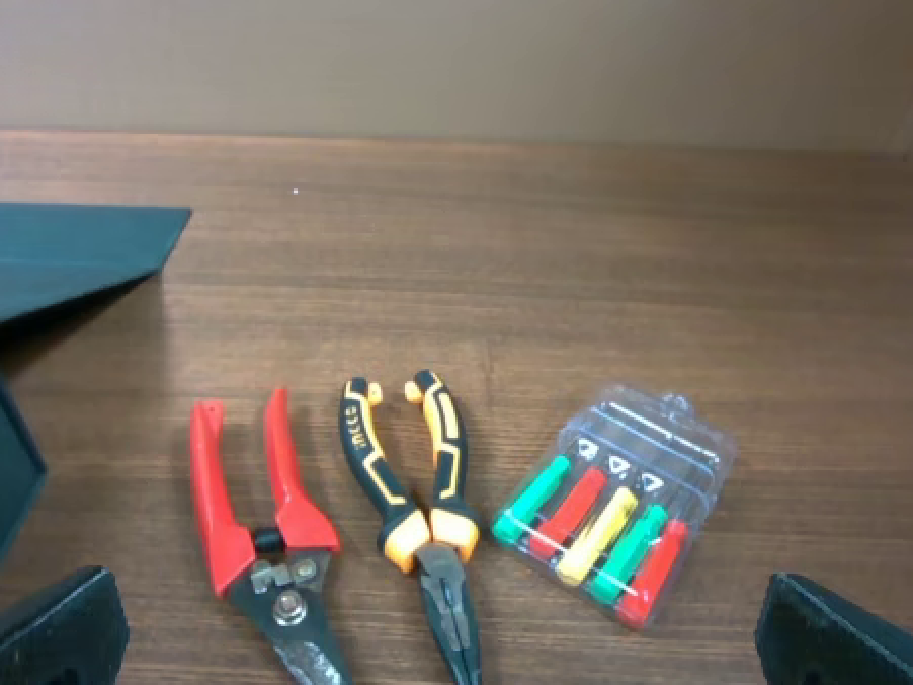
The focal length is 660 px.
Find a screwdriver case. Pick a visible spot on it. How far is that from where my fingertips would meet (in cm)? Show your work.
Where the fingertips would meet: at (442, 604), depth: about 9.5 cm
Screwdriver case: at (600, 519), depth: about 27.7 cm
Forward = object depth - fingertip depth = 27.7 - 9.5 = 18.2 cm
Right of the fingertips: about 6.6 cm
Down from the fingertips: about 3.2 cm
Distance = sqrt(forward^2 + right^2 + down^2) = sqrt(18.2^2 + 6.6^2 + 3.2^2) = 19.6 cm
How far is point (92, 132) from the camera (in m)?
0.564
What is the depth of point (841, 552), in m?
0.285
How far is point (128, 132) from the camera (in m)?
0.568
